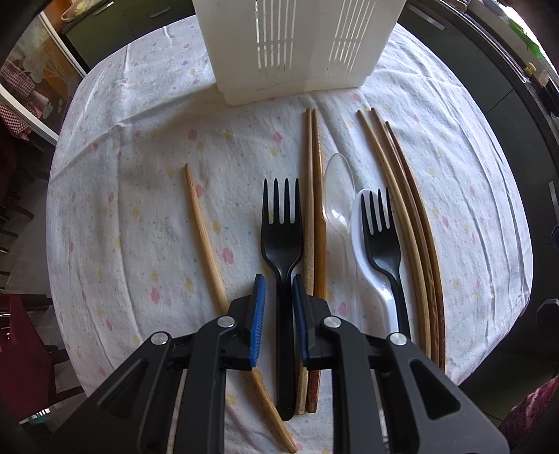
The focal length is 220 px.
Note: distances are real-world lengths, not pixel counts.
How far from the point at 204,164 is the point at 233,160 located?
0.070 feet

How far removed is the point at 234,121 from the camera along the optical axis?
0.150 m

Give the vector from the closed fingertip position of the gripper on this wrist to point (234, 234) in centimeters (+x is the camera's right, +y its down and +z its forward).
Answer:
(-2.7, -3.1, 0.4)

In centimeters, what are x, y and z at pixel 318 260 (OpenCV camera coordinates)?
(2.5, 1.9, 13.0)

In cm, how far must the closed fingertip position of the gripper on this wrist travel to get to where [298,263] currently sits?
1.9

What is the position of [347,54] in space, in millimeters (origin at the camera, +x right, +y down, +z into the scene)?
(53, -131, 116)

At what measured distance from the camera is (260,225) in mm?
136

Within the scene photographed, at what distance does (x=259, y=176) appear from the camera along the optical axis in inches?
5.60

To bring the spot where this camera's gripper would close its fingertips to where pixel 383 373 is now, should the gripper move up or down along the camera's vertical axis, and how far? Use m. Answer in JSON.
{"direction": "down", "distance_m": 0.018}

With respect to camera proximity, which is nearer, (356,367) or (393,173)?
(356,367)

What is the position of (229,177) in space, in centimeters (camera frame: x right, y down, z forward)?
(-3.3, -3.5, 14.2)

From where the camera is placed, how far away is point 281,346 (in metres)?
0.119

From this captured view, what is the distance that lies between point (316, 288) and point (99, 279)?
0.551 feet

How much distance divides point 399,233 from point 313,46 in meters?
0.145

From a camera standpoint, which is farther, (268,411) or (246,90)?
(246,90)

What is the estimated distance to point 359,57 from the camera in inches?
4.68

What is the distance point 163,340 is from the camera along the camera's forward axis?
64 millimetres

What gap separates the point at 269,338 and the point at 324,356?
0.067 meters

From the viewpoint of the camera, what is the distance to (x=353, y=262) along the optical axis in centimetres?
13.2

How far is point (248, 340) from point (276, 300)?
2.11 inches

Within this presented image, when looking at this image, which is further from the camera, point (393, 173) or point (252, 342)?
point (393, 173)

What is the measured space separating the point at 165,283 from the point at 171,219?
0.045 meters

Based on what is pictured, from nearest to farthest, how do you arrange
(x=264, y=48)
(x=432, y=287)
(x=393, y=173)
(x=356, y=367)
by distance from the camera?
(x=356, y=367) → (x=264, y=48) → (x=432, y=287) → (x=393, y=173)

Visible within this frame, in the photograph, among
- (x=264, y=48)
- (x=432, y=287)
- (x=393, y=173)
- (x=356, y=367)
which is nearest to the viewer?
(x=356, y=367)

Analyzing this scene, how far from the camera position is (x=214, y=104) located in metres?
0.154

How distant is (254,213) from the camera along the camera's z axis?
0.138 m

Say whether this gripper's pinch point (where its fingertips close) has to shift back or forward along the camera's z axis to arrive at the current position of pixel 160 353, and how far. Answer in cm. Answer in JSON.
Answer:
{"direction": "back", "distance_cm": 7.3}
